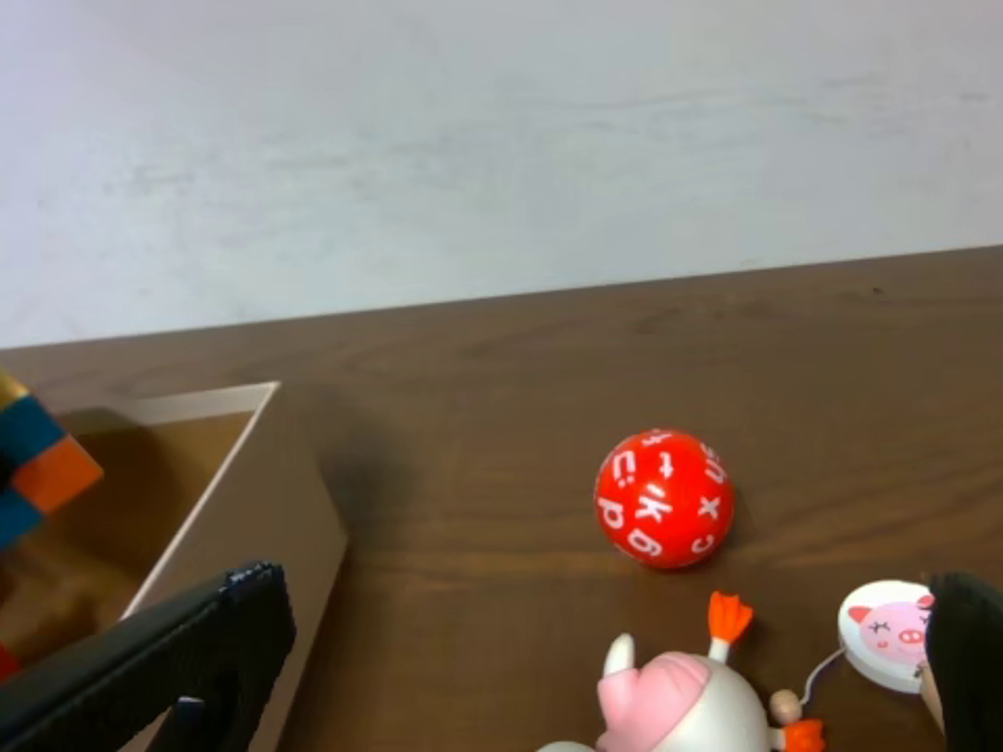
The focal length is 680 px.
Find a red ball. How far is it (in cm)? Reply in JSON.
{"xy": [663, 487], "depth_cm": 28.4}
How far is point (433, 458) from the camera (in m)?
0.419
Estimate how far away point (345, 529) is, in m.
0.373
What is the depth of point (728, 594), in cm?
30.2
